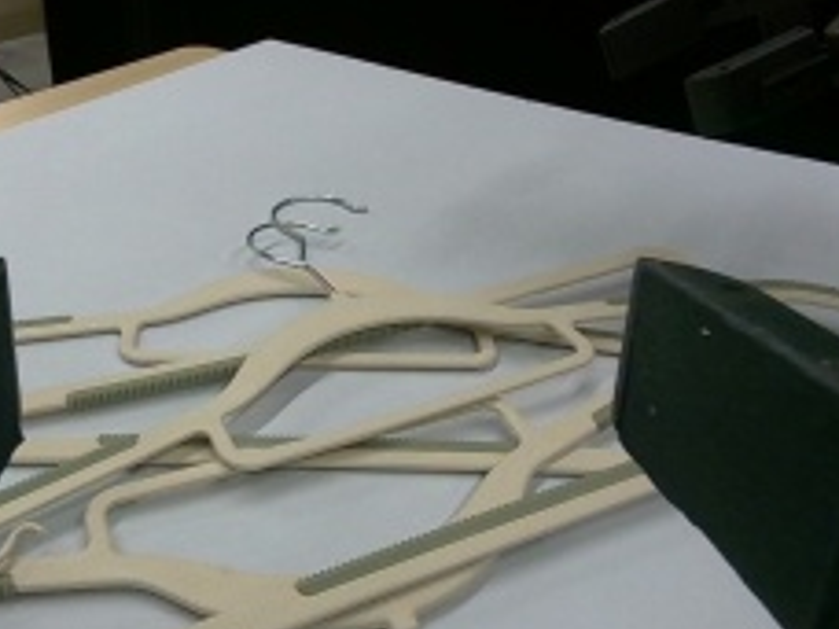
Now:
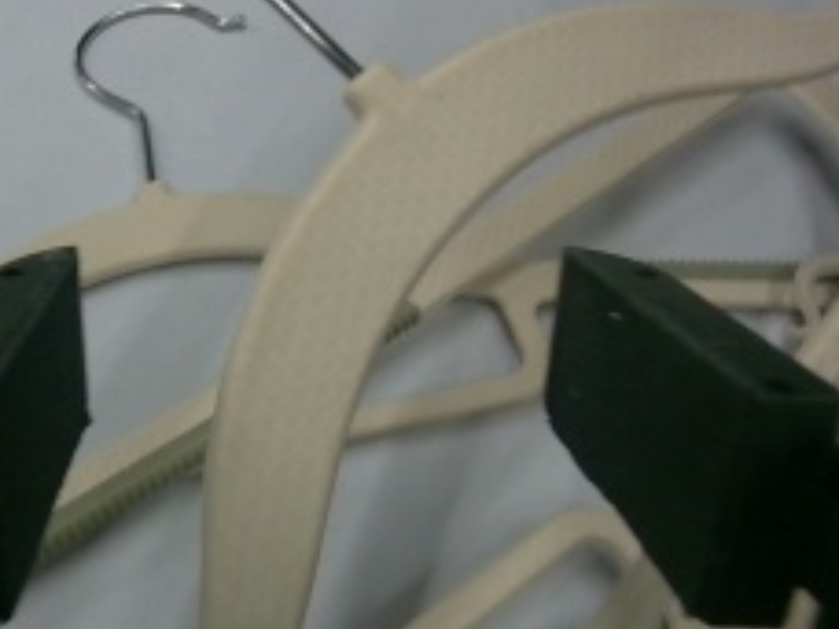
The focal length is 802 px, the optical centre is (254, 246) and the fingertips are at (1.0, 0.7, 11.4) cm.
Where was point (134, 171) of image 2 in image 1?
[295, 259]
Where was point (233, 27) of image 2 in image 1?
[360, 211]
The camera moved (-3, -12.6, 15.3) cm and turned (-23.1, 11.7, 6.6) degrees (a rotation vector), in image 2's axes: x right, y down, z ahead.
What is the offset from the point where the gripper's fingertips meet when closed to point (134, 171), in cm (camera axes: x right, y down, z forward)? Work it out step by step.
In image 1: (295, 259)
Lens distortion: small
With the camera's turn undone = (295, 259) rotated by (23.1, -11.7, -6.6) degrees = (106, -78)
Disparity in y = -78 - 171 = -249 px
Pixels from centre = -78 - 246 = -324 px
Depth = (focal length * move down - pixels from centre * move ahead) / disparity = (802 * (-12.6) - (-324) * 15.3) / (-249) = (-10105.2 - (-4957.2)) / (-249) = -5148 / (-249) = 20.7 cm
Right of the camera = (x - centre x) * depth / focal length = (134 - 254) * 20.7 / 802 = -3.1 cm
Down from the camera = (y - centre y) * depth / focal length = (171 - 246) * 20.7 / 802 = -1.9 cm
Offset = (right, down, depth) - fingertips = (-3.1, -1.9, 20.7) - (1.0, 0.7, 11.4) = (-4.1, -2.6, 9.3) cm
Between the fingers? no
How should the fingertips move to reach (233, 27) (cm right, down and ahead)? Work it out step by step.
In image 1: (360, 211)
Lens distortion: small
With the camera's turn undone = (360, 211) rotated by (23.1, -11.7, -6.6) degrees = (171, -141)
Disparity in y = -141 - 27 = -168 px
Pixels from centre = -141 - 246 = -387 px
Depth = (focal length * move down - pixels from centre * move ahead) / disparity = (802 * (-12.6) - (-387) * 15.3) / (-168) = (-10105.2 - (-5921.1)) / (-168) = -4184.1 / (-168) = 24.9 cm
Right of the camera = (x - centre x) * depth / focal length = (233 - 254) * 24.9 / 802 = -0.7 cm
Down from the camera = (y - centre y) * depth / focal length = (27 - 246) * 24.9 / 802 = -6.8 cm
Offset = (right, down, depth) - fingertips = (-0.7, -6.8, 24.9) - (1.0, 0.7, 11.4) = (-1.7, -7.5, 13.5) cm
Between the fingers? no
